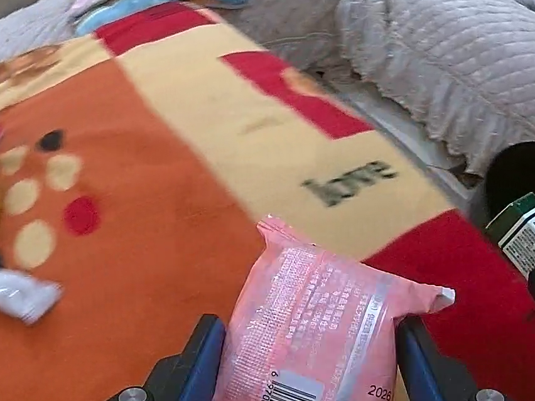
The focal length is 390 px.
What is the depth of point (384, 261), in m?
0.199
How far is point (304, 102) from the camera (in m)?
0.283
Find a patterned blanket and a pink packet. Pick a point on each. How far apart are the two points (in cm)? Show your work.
Patterned blanket: at (153, 134), depth ≈ 25.4 cm
Pink packet: at (307, 372), depth ≈ 9.9 cm
Difference in the image plane ≈ 15.4 cm
Depth difference = 25.4 - 9.9 = 15.5 cm
Distance = √(difference in the image plane² + depth difference²) = √(15.4² + 15.5²) = 21.8 cm
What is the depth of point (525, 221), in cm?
14.0
